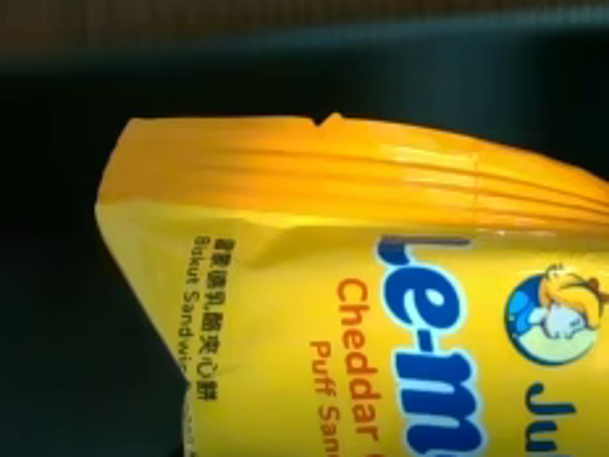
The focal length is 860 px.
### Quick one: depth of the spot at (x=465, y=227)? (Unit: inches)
3.0 in.

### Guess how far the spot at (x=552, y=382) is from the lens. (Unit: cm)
6.9 cm.

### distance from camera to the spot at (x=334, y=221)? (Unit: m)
0.078 m.

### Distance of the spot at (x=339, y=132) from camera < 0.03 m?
Nope.

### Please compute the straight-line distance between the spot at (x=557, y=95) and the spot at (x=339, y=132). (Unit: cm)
9.0 cm.

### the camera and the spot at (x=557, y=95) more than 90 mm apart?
Yep.

